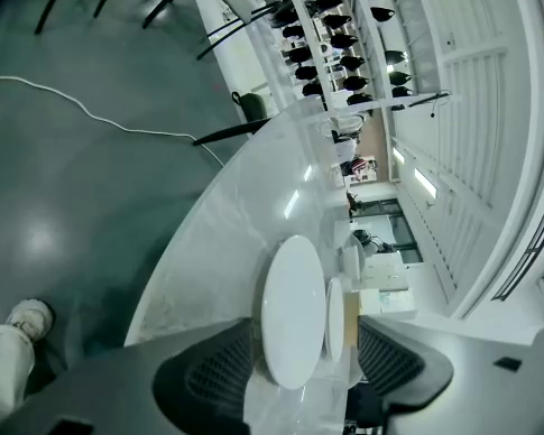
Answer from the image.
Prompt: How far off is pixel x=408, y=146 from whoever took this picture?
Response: about 354 cm

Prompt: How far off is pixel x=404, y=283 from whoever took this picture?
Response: about 229 cm

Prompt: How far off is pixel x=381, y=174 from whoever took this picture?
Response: about 452 cm

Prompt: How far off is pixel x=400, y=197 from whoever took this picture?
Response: about 432 cm

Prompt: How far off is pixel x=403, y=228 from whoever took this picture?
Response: about 400 cm

